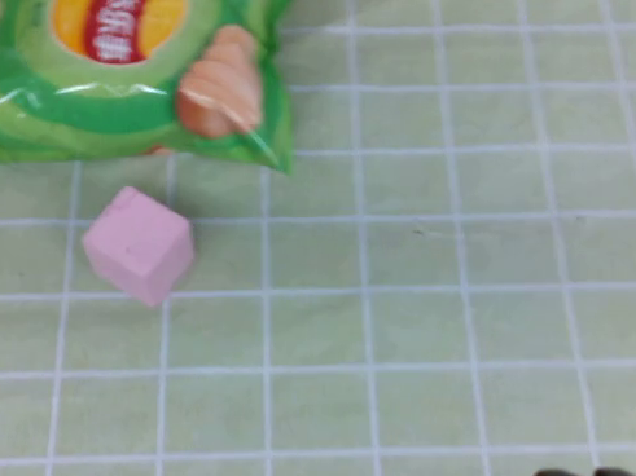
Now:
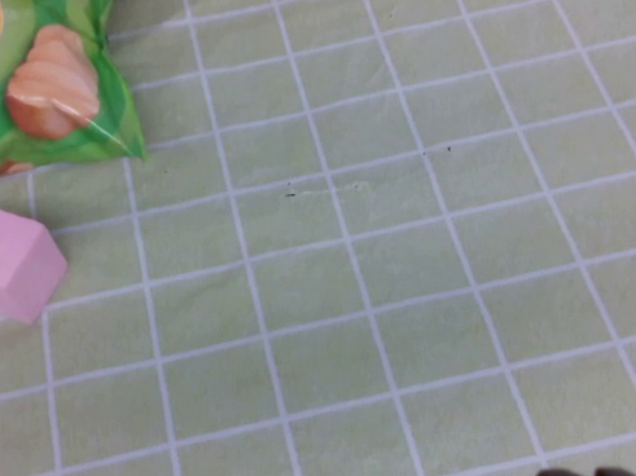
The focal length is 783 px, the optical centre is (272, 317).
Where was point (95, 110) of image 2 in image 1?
[256, 120]
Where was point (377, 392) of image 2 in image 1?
[468, 446]
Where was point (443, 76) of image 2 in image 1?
[587, 142]
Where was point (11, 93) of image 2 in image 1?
[182, 88]
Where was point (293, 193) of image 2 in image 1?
[420, 231]
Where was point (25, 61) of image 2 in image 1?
[201, 58]
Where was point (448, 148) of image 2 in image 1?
[579, 217]
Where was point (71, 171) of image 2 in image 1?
[211, 162]
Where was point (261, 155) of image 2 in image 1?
[395, 185]
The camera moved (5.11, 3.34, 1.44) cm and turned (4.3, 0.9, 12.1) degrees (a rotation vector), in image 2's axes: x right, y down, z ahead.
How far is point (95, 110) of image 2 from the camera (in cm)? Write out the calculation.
Same point in image 1: (256, 120)
Lens distortion: small
Corrected for the turn = (256, 120) rotated by (-4.3, -0.9, -12.1) degrees = (210, 190)
Disparity in x = 210 − 95 = 115 px
Pixels from centre = 210 − 272 = -62 px
Depth = (focal length × move right − pixels from centre × move ahead) / disparity = (783 × 5.11 − (-62) × 1.44) / 115 = (4001.13 − (-89.28)) / 115 = 4090.41 / 115 = 35.6 cm
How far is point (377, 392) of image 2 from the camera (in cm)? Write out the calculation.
Same point in image 1: (468, 446)
Lens distortion: small
Corrected for the turn = (468, 446) rotated by (-4.3, -0.9, -12.1) degrees = (487, 463)
Disparity in x = 487 − 377 = 110 px
Pixels from centre = 487 − 272 = 215 px
Depth = (focal length × move right − pixels from centre × move ahead) / disparity = (783 × 5.11 − 215 × 1.44) / 110 = (4001.13 − 309.6) / 110 = 3691.53 / 110 = 33.6 cm
